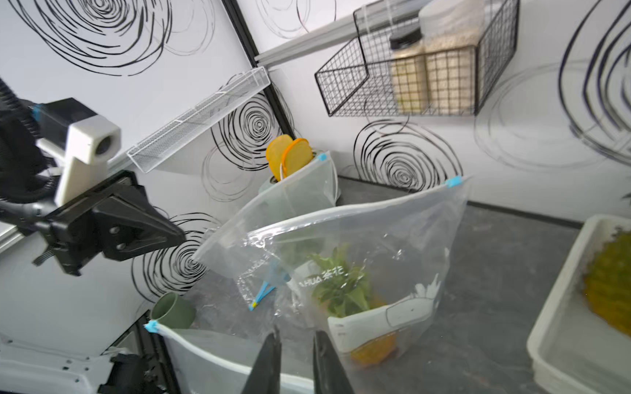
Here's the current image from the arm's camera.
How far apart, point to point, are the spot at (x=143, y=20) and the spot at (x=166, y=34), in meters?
0.055 meters

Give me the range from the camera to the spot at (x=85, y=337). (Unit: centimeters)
Its depth is about 63.0 centimeters.

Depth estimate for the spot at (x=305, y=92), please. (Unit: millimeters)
Estimated at 788 millimeters.

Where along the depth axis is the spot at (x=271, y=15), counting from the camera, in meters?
0.680 meters.

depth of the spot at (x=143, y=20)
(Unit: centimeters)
Around 60.6 centimeters.

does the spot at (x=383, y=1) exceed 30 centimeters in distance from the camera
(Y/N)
Y

